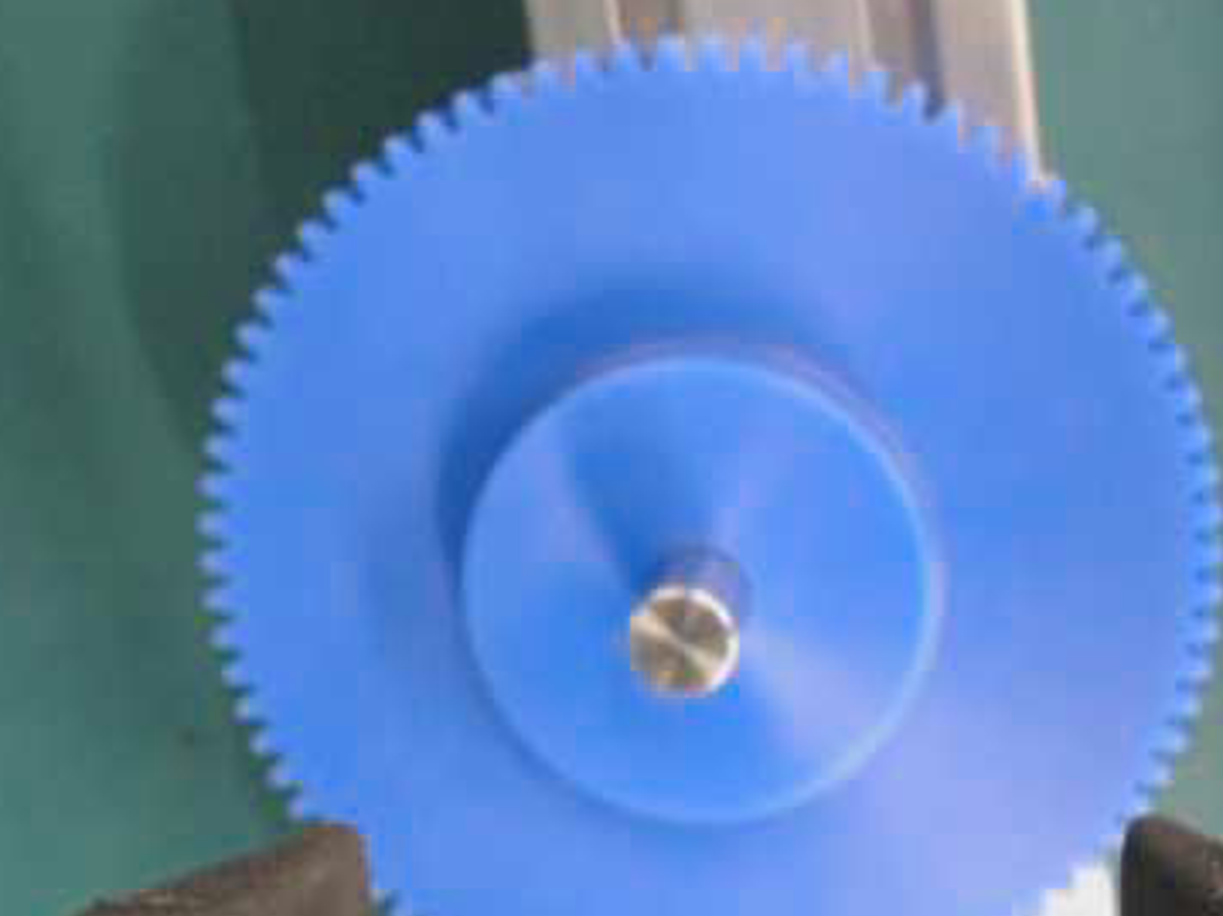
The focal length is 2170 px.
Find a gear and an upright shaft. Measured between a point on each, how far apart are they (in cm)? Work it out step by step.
Gear: pixel (713, 338), depth ≈ 24.0 cm
Upright shaft: pixel (683, 621), depth ≈ 22.8 cm
Offset in the image plane ≈ 3.2 cm
Depth offset = 24.0 - 22.8 = 1.2 cm
Total distance = √(offset in the image plane² + depth offset²) = √(3.2² + 1.2²) = 3.4 cm
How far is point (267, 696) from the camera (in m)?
0.259
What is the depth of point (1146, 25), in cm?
27.2
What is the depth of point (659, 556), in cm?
24.1
